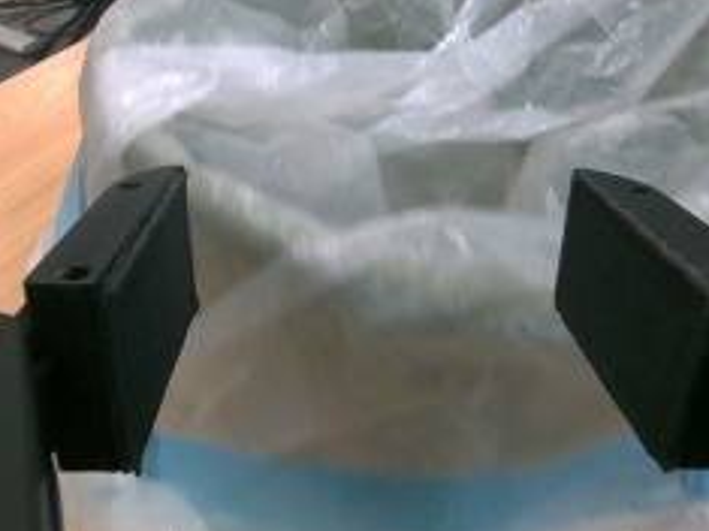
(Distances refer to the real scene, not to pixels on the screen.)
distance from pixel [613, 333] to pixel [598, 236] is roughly 0.6 inches
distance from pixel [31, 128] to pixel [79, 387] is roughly 18.3 inches
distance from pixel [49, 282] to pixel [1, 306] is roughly 12.9 inches
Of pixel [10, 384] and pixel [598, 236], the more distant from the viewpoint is pixel [598, 236].
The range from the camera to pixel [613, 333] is 3.9 inches.
